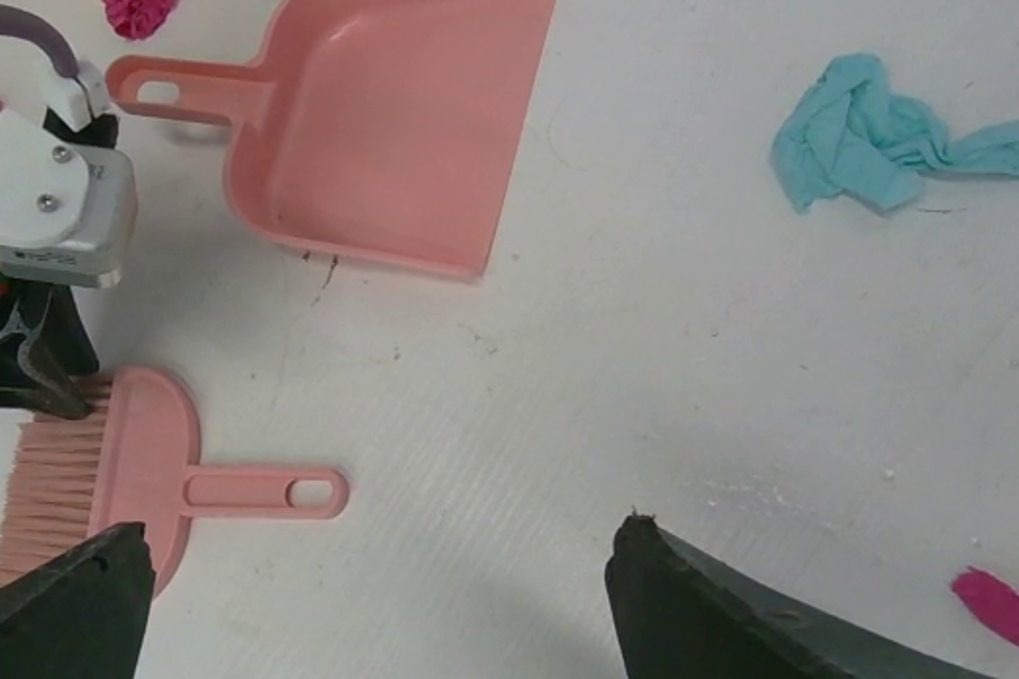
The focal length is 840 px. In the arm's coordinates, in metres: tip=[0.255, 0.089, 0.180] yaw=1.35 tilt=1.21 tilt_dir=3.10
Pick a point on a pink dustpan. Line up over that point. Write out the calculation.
Pink dustpan: pixel (376, 104)
Going straight down, the gripper lands at: (591, 613)
Gap right in the picture ≈ -0.083 m
Gap up in the picture ≈ 0.237 m
Picture right, in the arm's axes = (cos(yaw), sin(yaw)) = (cos(1.35), sin(1.35)) = (0.219, 0.976)
Picture up, in the arm's axes = (-sin(yaw), cos(yaw)) = (-0.976, 0.219)
Move = gap right × picture right + gap up × picture up = -0.083 × (0.219, 0.976) + 0.237 × (-0.976, 0.219) = (-0.249, -0.029) m
Goal = tip + move = (0.255, 0.089) + (-0.249, -0.029) = (0.006, 0.060) m
Length of the move = √((-0.249)² + (-0.029)²) = 0.251 m
Lined up before the move (within 0.02 m)? 0.251 ≥ 0.02, so no
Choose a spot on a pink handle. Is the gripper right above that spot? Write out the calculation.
Pink handle: pixel (228, 491)
Going straight down, the gripper lands at: (591, 613)
Gap right in the picture ≈ -0.158 m
Gap up in the picture ≈ 0.060 m
Picture right, in the arm's axes = (cos(yaw), sin(yaw)) = (cos(1.35), sin(1.35)) = (0.219, 0.976)
Picture up, in the arm's axes = (-sin(yaw), cos(yaw)) = (-0.976, 0.219)
Move = gap right × picture right + gap up × picture up = -0.158 × (0.219, 0.976) + 0.060 × (-0.976, 0.219) = (-0.093, -0.141) m
Goal = tip + move = (0.255, 0.089) + (-0.093, -0.141) = (0.162, -0.052) m
Length of the move = √((-0.093)² + (-0.141)²) = 0.169 m
Lined up (within 0.02 m)? 0.169 ≥ 0.02, so no
